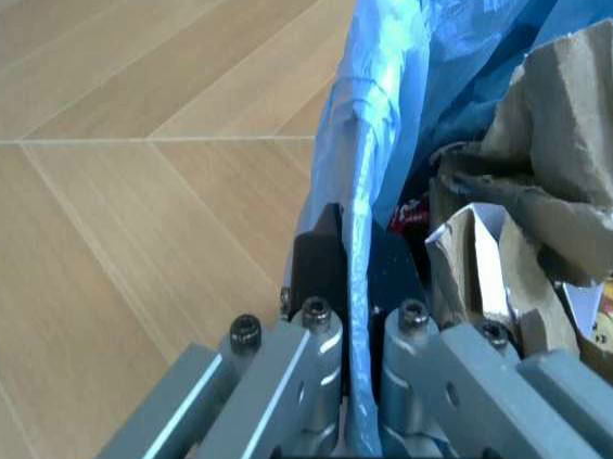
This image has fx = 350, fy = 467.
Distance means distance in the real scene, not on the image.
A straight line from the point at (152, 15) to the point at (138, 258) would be 414 mm long.
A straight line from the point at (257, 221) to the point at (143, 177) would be 181 mm long.
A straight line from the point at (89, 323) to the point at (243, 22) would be 489 mm long.
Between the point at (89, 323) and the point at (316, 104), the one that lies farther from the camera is the point at (316, 104).
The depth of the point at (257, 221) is 500 mm.
